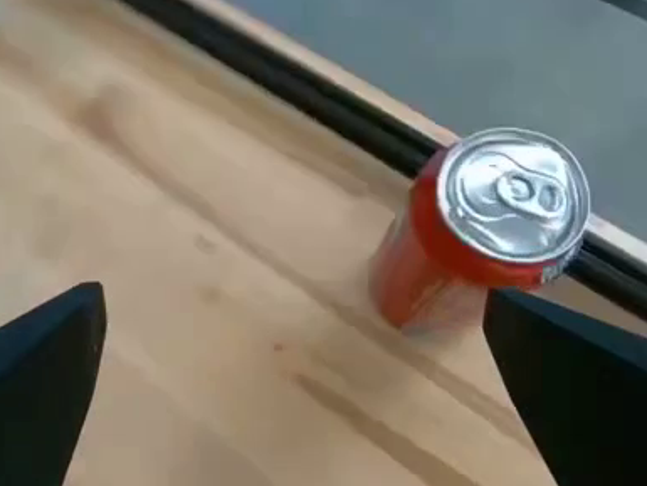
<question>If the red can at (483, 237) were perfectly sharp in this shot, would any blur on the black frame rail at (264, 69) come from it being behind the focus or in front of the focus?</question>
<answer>Behind the focus</answer>
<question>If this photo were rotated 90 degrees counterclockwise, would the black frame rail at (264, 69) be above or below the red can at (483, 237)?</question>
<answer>Below</answer>
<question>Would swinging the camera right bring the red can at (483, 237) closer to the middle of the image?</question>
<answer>Yes</answer>
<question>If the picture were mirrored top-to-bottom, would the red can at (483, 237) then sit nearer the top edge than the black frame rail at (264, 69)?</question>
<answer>Yes</answer>
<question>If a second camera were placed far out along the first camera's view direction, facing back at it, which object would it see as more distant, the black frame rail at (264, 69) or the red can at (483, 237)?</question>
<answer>The red can</answer>
